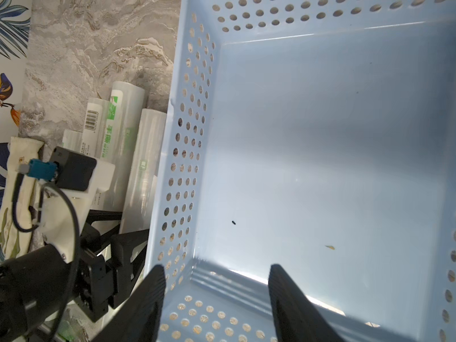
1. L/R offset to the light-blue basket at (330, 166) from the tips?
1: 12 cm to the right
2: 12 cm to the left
1
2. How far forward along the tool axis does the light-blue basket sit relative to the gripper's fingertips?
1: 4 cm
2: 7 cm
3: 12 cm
3
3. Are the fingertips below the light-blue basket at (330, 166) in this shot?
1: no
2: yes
2
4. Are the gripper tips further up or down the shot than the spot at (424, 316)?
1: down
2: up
2
